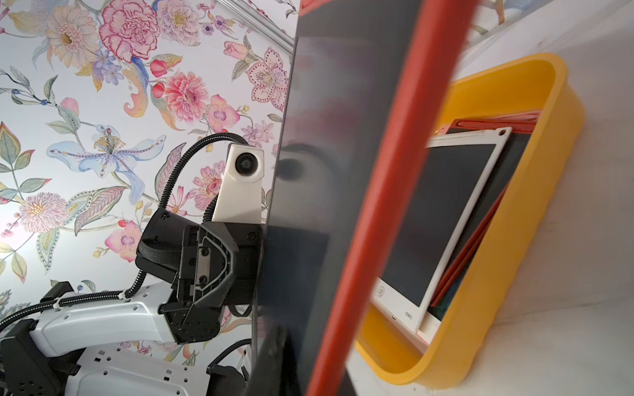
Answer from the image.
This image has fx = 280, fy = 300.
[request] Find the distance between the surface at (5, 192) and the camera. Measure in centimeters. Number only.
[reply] 58.7
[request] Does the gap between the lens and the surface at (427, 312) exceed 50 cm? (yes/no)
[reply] No
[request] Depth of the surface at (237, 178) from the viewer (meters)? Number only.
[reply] 0.246
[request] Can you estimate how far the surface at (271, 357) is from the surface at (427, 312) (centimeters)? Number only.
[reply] 30.1
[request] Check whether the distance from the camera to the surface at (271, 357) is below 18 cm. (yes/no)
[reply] Yes
